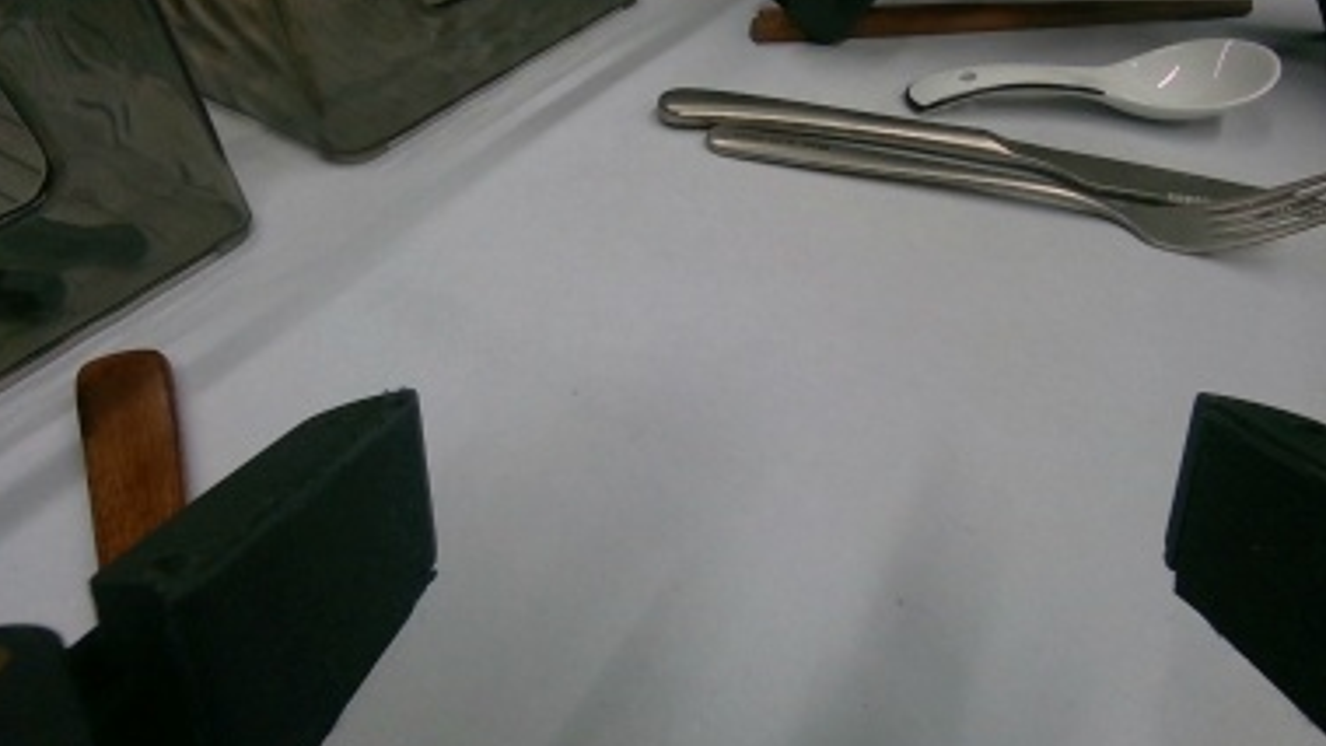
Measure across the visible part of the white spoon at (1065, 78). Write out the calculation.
True size ~ 12.5 cm
Edges: (921, 78), (1275, 78)
Apparent size = 1275 - 921 = 354 px
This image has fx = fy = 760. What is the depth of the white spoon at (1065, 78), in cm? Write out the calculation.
Depth = focal length * true size / apparent size = 760 * 12.5 / 354 = 26.8 cm
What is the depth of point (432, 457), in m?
0.156
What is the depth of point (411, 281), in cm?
18.8
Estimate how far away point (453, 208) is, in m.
0.208
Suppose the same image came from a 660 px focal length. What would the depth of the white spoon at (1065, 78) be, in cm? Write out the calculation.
Depth = focal length * true size / apparent size = 660 * 12.5 / 354 = 23.3 cm
